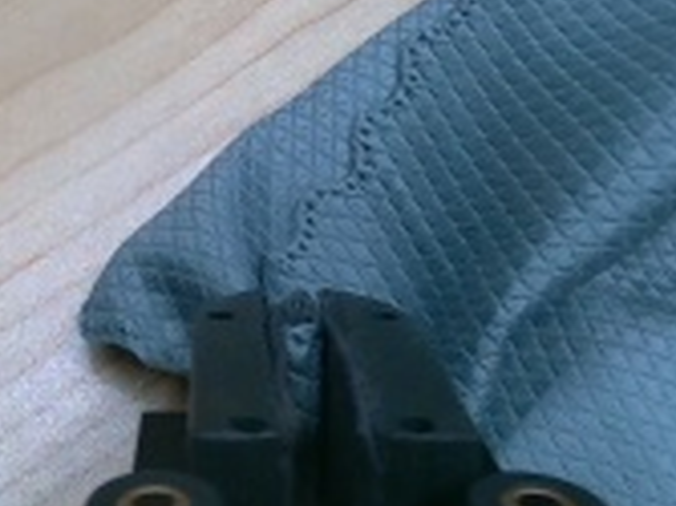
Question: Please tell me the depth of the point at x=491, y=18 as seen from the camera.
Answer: Approx. 5.6 inches.

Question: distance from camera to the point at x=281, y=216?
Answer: Approx. 4.6 inches.

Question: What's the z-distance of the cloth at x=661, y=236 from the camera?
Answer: Approx. 4.8 inches.

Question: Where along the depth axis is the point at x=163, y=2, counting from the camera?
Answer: Approx. 6.0 inches.

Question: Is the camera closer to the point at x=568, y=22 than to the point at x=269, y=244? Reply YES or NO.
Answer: NO.

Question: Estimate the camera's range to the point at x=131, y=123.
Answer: Approx. 5.5 inches.

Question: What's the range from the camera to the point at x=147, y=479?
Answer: Approx. 2.8 inches.

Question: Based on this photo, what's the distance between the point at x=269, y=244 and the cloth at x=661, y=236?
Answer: Approx. 2.0 inches.

